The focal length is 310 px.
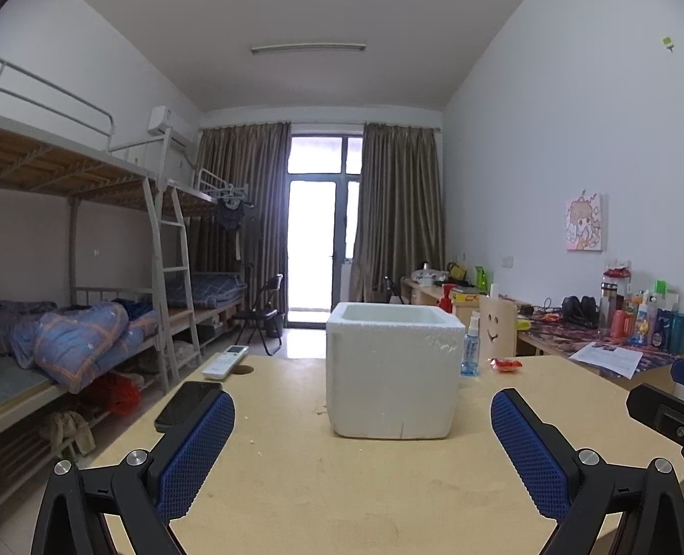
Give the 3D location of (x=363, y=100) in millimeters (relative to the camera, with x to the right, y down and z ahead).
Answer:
(245, -2375, 3670)

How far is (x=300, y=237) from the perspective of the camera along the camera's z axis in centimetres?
401.0

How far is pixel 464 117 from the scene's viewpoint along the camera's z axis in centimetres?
297.8

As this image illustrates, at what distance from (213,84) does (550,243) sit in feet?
12.967

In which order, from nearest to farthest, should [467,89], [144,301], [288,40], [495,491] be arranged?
1. [495,491]
2. [144,301]
3. [288,40]
4. [467,89]

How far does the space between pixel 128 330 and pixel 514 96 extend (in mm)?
3083

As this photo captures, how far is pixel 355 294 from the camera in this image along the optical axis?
385.9 cm

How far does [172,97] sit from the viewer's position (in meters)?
2.947

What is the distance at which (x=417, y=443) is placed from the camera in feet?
1.186

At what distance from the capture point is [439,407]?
14.26 inches

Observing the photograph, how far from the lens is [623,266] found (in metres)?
0.970

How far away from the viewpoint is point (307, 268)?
13.245ft

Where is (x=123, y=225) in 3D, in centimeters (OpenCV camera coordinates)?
(-219.2, -56.6, 253.5)

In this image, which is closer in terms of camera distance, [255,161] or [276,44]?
[276,44]

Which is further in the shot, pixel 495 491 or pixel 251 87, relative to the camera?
pixel 251 87

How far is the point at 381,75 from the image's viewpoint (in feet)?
10.053

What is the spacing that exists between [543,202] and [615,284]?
0.945 meters

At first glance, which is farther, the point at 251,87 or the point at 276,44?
the point at 251,87

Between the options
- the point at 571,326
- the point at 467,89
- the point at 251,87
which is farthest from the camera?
the point at 251,87

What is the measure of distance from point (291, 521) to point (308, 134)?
428.9 centimetres

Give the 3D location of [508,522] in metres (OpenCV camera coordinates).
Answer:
(0.156, 0.233, 0.195)

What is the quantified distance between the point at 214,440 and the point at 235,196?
330.6cm

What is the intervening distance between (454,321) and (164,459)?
0.378 metres
